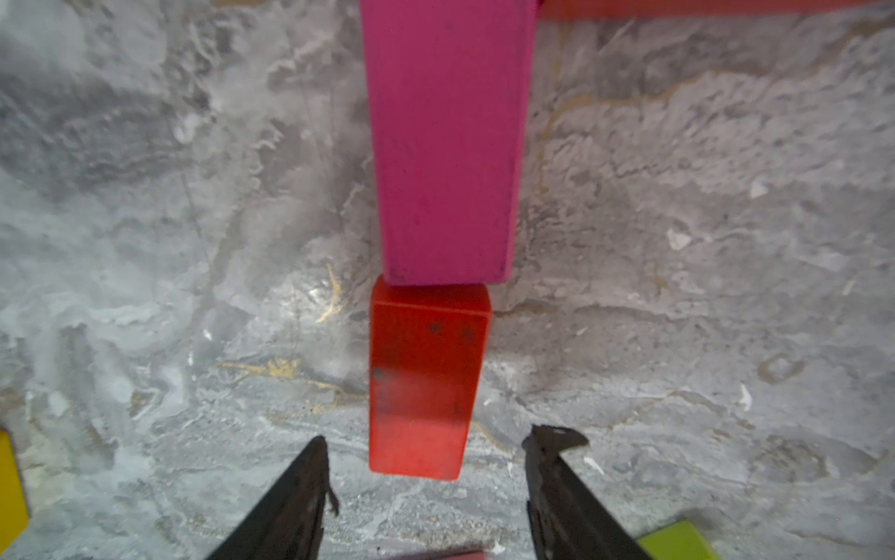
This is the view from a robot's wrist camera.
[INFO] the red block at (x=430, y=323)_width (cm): 3
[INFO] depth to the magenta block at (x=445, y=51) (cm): 5
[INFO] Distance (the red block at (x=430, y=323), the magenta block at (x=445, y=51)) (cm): 5
